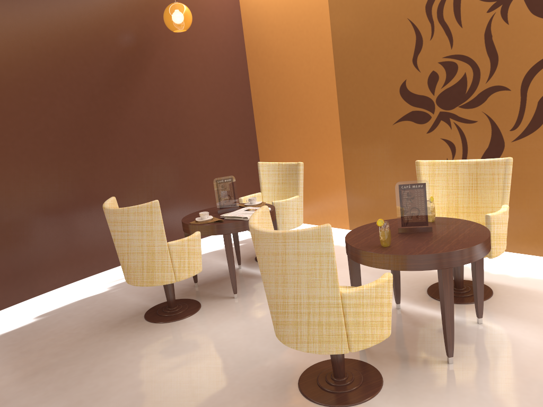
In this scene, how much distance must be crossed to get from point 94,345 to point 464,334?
262 centimetres

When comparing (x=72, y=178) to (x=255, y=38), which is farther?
(x=255, y=38)

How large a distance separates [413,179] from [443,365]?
7.69 ft

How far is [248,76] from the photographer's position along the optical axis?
247 inches

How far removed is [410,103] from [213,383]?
124 inches

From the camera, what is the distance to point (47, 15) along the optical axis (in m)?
4.52

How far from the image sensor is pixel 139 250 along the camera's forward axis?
11.6 ft

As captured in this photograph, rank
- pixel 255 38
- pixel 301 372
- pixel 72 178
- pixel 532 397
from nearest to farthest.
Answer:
pixel 532 397 → pixel 301 372 → pixel 72 178 → pixel 255 38

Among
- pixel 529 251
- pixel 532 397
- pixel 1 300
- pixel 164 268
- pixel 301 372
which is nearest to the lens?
pixel 532 397

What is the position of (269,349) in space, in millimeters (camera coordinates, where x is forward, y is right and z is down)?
(3133, -16, 973)

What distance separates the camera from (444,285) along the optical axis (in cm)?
260

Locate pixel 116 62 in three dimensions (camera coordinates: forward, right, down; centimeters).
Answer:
(505, -167, -152)

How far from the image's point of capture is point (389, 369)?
8.94 feet

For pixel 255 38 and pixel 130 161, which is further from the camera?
pixel 255 38

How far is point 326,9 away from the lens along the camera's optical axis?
5059 mm

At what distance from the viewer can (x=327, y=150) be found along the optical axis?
5.48 m

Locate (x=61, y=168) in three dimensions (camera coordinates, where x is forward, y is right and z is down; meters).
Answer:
(4.66, -2.08, -0.34)

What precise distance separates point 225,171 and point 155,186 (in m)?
1.03

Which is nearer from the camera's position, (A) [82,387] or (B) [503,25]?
(A) [82,387]

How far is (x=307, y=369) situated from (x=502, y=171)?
79.5 inches

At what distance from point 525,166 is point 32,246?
4.45 metres

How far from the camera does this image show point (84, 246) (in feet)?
16.0

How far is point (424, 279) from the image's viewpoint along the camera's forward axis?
158 inches
